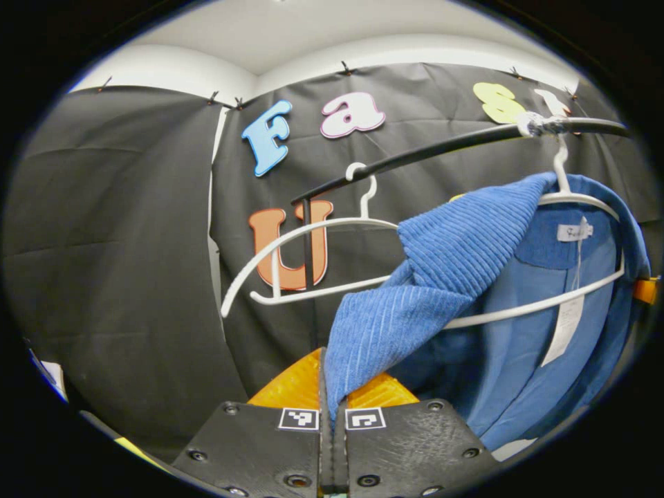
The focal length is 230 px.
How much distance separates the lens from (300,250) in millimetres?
620

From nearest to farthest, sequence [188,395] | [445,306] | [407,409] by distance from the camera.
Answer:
[407,409] < [445,306] < [188,395]

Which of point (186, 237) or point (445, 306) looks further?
point (186, 237)

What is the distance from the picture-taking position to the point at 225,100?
0.688 m

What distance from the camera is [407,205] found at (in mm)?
519

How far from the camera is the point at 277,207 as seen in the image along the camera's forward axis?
0.641 m

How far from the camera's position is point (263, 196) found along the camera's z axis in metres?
0.657

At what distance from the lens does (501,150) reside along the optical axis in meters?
0.406

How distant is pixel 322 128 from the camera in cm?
58.0

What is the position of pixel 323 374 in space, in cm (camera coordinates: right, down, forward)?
(-0.5, 7.4, 9.8)

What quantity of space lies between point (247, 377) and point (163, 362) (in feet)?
1.178

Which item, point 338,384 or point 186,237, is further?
point 186,237

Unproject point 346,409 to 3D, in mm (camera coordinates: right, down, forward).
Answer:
(5, 70, 64)

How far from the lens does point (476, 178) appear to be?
1.448ft

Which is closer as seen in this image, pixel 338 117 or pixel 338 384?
pixel 338 384

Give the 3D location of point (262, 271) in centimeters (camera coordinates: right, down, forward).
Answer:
(-21.6, 7.8, 65.9)

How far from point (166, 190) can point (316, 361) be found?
741 mm

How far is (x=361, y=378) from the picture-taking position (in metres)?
0.087

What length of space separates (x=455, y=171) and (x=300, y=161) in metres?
0.435

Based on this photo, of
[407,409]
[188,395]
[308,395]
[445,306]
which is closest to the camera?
[407,409]

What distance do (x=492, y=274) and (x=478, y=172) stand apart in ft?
1.650

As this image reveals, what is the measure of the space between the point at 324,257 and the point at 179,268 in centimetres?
46.2

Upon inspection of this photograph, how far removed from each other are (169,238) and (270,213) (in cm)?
34.1
